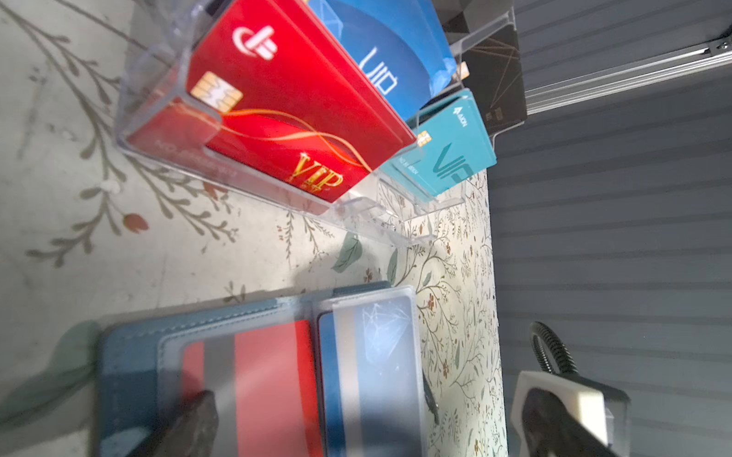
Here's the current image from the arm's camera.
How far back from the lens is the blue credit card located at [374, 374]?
I'd say 5.8 in.
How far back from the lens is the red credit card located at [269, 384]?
I'd say 4.6 in.
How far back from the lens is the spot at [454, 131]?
I'd say 6.6 in.
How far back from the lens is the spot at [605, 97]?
I'd say 25.8 in.
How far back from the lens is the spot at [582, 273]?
I'd say 24.8 in.
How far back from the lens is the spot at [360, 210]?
I'd say 7.7 in.
